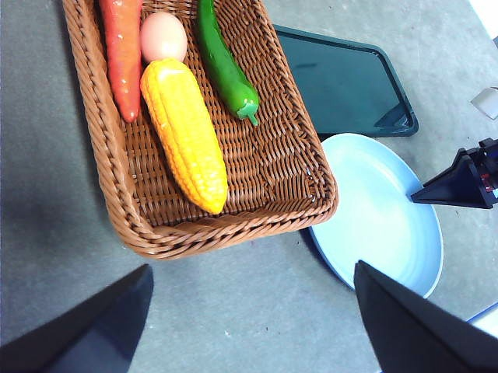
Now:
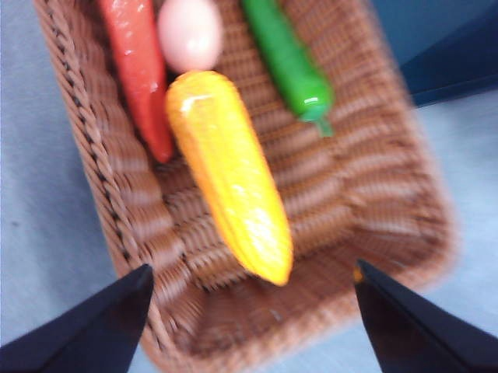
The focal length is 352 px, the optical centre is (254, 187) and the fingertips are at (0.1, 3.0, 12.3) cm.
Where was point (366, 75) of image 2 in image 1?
[282, 92]
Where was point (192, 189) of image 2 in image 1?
[149, 150]
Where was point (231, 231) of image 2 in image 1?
[186, 166]
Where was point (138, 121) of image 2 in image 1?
[117, 87]
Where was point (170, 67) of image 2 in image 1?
[144, 60]
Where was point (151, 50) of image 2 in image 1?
[135, 41]
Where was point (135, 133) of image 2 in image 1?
[112, 96]
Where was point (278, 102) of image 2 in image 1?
[220, 106]
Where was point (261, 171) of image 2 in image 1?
[211, 129]
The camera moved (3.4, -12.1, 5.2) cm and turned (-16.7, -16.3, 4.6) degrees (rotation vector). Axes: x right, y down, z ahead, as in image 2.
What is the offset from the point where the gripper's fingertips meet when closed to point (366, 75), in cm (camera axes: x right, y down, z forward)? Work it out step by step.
Same point in image 1: (282, 92)
Lens distortion: small
Corrected for the turn = (282, 92) rotated by (16.7, 16.3, -4.6) degrees = (386, -51)
Disparity in y = -51 - 75 = -126 px
Pixels from centre = -51 - 187 = -238 px
Depth = (focal length × move down - pixels from centre × move ahead) / disparity = (352 × (-12.1) - (-238) × 5.2) / (-126) = (-4259.2 - (-1237.6)) / (-126) = -3021.6 / (-126) = 24.0 cm
Right of the camera ≈ 7.5 cm
Down from the camera ≈ -7.5 cm
From the fingertips = (right, down, depth) - fingertips = (7.5, -7.5, 24.0) - (0.1, 3.0, 12.3) = (7.4, -10.5, 11.7) cm
Between the fingers? no
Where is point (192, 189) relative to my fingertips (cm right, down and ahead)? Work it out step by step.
Same point in image 1: (149, 150)
Lens distortion: small
Corrected for the turn = (149, 150) rotated by (16.7, 16.3, -4.6) degrees = (242, 49)
Disparity in y = 49 - 189 = -140 px
Pixels from centre = 49 - 187 = -138 px
Depth = (focal length × move down - pixels from centre × move ahead) / disparity = (352 × (-12.1) - (-138) × 5.2) / (-140) = (-4259.2 - (-717.6)) / (-140) = -3541.6 / (-140) = 25.3 cm
Right of the camera = (x - centre x) × depth / focal length = (192 - 254) × 25.3 / 352 = -4.5 cm
Down from the camera = (y - centre y) × depth / focal length = (189 - 187) × 25.3 / 352 = 0.1 cm
From the fingertips = (right, down, depth) - fingertips = (-4.5, 0.1, 25.3) - (0.1, 3.0, 12.3) = (-4.6, -2.9, 13.0) cm
Between the fingers? no
